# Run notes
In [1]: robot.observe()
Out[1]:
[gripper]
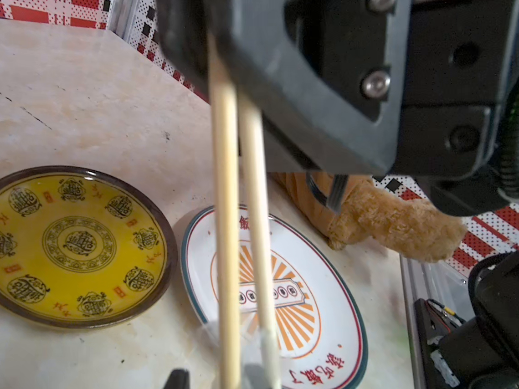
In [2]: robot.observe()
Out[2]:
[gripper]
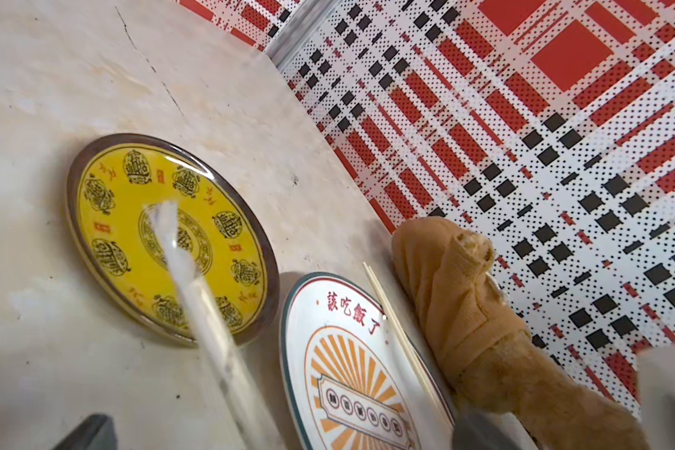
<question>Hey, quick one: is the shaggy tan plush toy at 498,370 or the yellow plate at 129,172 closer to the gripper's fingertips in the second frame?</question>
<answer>yellow plate</answer>
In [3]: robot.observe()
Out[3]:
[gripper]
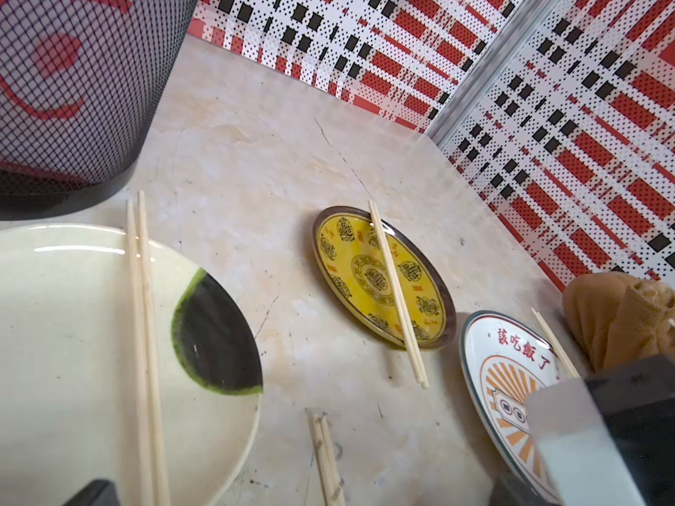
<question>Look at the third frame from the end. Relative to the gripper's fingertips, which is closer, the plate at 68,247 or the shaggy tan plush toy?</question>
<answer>plate</answer>
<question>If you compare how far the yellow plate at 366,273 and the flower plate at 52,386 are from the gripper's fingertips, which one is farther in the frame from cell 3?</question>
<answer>yellow plate</answer>
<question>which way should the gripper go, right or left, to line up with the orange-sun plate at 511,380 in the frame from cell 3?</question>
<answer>right</answer>
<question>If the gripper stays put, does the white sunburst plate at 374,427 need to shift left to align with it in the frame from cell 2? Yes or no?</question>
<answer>yes</answer>
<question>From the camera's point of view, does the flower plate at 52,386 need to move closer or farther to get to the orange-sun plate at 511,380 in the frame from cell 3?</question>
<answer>farther</answer>
